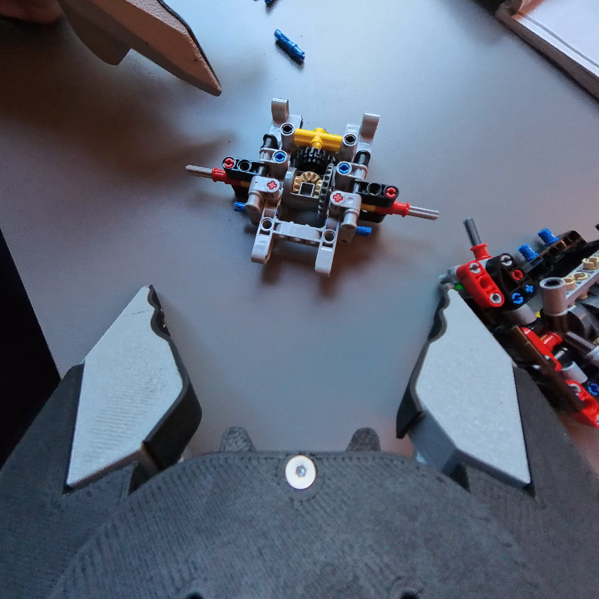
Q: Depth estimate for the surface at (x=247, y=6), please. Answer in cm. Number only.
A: 16.6
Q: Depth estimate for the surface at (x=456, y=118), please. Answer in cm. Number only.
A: 15.6
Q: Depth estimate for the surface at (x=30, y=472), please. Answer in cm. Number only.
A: 5.3
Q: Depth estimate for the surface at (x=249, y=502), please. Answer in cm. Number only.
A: 4.6
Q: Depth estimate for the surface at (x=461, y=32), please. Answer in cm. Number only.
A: 16.4
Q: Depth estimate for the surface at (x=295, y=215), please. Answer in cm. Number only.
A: 14.5
